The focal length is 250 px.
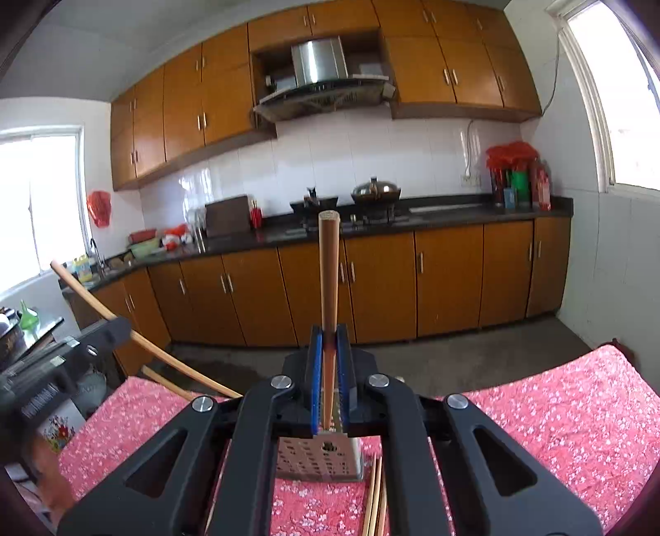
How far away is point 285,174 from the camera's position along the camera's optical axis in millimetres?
1797

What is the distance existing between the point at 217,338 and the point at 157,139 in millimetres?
1611

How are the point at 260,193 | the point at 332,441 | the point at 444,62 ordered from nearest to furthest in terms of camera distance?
the point at 332,441 → the point at 444,62 → the point at 260,193

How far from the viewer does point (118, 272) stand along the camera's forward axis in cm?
133.8

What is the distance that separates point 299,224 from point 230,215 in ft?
1.97

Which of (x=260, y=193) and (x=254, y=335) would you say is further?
(x=260, y=193)

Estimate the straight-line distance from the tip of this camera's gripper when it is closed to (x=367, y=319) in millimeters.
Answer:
1357

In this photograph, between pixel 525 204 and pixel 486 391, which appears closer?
pixel 486 391

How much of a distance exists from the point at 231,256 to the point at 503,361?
1.68m

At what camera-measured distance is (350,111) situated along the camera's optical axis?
1.60 meters

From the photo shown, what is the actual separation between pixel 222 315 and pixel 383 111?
71.58 inches

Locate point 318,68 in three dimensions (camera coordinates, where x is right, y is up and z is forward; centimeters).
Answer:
(-6.8, 126.6, 124.9)

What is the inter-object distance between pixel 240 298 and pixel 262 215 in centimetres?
69.3

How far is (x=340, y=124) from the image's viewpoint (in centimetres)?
163.7

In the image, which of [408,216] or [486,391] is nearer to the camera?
[486,391]

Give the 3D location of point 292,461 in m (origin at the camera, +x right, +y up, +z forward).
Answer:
(-0.044, -0.232, 0.238)

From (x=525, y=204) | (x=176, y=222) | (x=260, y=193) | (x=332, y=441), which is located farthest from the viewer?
(x=176, y=222)

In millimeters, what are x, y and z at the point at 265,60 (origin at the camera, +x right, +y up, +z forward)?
(-466, 1505, 1346)

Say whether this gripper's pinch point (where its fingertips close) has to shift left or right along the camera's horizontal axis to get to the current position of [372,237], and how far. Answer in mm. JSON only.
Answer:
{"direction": "right", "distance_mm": 221}

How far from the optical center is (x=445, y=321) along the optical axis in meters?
1.39

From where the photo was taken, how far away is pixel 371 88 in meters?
1.23

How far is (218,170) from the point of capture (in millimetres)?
1859

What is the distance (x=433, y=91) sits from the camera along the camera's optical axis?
1.16m

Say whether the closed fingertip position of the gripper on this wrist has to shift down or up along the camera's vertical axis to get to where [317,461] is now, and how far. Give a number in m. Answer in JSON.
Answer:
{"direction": "down", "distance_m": 0.185}

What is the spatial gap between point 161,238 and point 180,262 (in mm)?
794

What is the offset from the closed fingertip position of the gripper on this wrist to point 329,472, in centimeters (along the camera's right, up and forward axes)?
(-0.1, -21.8, 11.2)

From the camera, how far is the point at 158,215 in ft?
6.78
